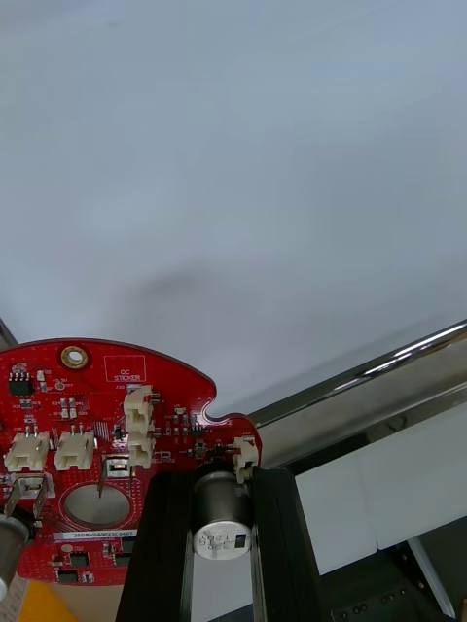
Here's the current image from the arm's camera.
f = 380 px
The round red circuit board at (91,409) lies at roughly 0.101 meters from the camera.
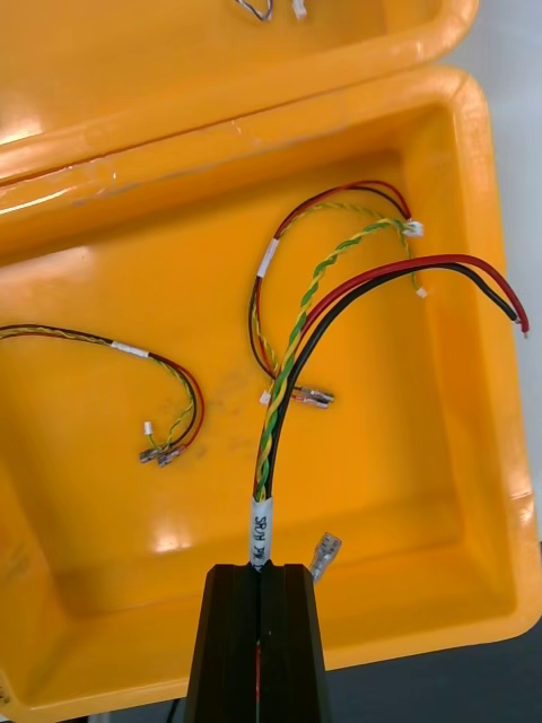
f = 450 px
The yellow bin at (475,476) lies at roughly 0.268 meters from the camera.
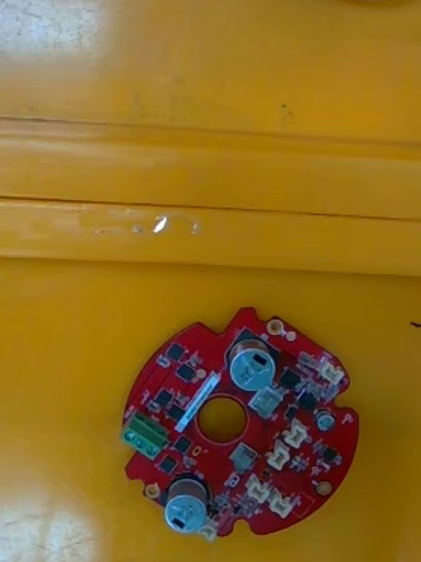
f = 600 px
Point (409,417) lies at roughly 0.253 meters from the camera.
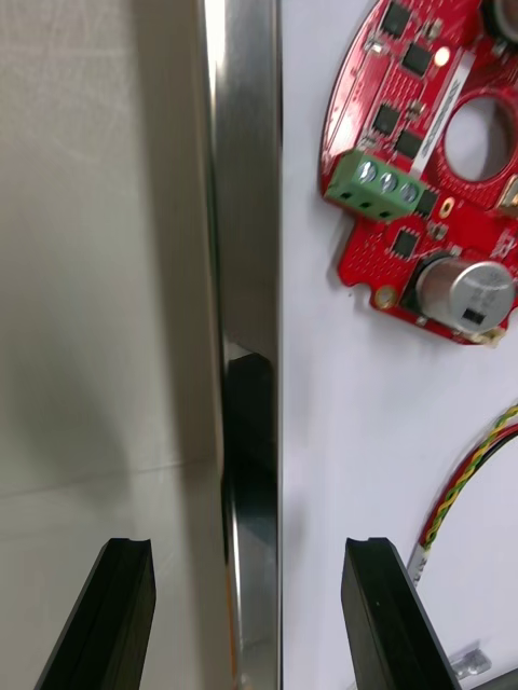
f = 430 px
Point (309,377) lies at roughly 0.117 meters from the camera.
